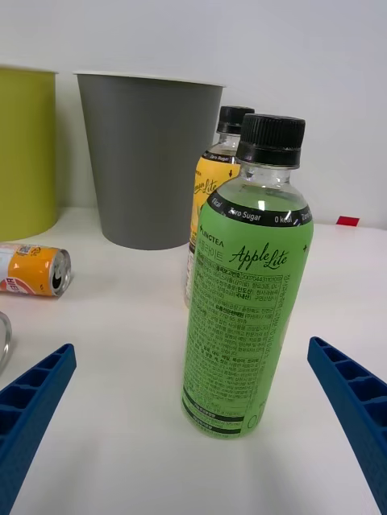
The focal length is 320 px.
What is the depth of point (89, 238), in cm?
49.2
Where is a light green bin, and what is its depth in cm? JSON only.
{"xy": [27, 154], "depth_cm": 42.8}
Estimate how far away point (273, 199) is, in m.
0.152
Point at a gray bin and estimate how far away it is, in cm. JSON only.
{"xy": [145, 162], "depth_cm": 40.3}
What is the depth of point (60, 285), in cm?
35.2
